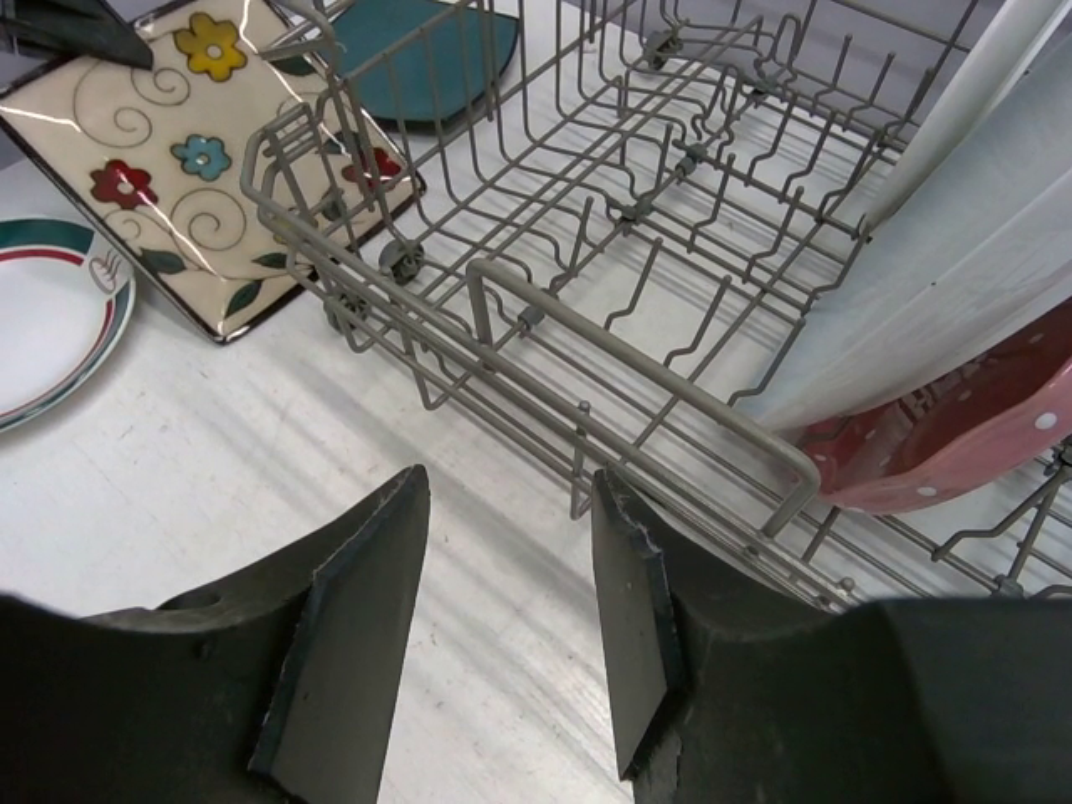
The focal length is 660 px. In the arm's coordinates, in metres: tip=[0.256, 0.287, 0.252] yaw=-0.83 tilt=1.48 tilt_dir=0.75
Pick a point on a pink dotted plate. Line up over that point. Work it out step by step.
Pink dotted plate: pixel (999, 419)
Where the gripper would land: (532, 690)
Gap right in the picture ~ 0.167 m
Gap up in the picture ~ 0.057 m
Picture right, in the arm's axes = (cos(yaw), sin(yaw)) = (cos(-0.83), sin(-0.83)) = (0.675, -0.738)
Picture up, in the arm's axes = (-sin(yaw), cos(yaw)) = (0.738, 0.675)
Move = gap right * picture right + gap up * picture up = 0.167 * (0.675, -0.738) + 0.057 * (0.738, 0.675) = (0.155, -0.085) m
Goal = tip + move = (0.256, 0.287) + (0.155, -0.085) = (0.411, 0.202) m
Length of the move = sqrt(0.155**2 + (-0.085)**2) = 0.177 m
Lined up before the move (within 0.02 m)? 0.177 >= 0.02, so no
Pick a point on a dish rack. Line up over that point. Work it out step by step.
Dish rack: pixel (623, 242)
Where the gripper would land: (532, 690)
Gap right in the picture ~ 0.065 m
Gap up in the picture ~ 0.310 m
Picture right, in the arm's axes = (cos(yaw), sin(yaw)) = (cos(-0.83), sin(-0.83)) = (0.675, -0.738)
Picture up, in the arm's axes = (-sin(yaw), cos(yaw)) = (0.738, 0.675)
Move = gap right * picture right + gap up * picture up = 0.065 * (0.675, -0.738) + 0.310 * (0.738, 0.675) = (0.273, 0.161) m
Goal = tip + move = (0.256, 0.287) + (0.273, 0.161) = (0.529, 0.448) m
Length of the move = sqrt(0.273**2 + 0.161**2) = 0.317 m
Lined up before the move (within 0.02 m)? 0.317 >= 0.02, so no
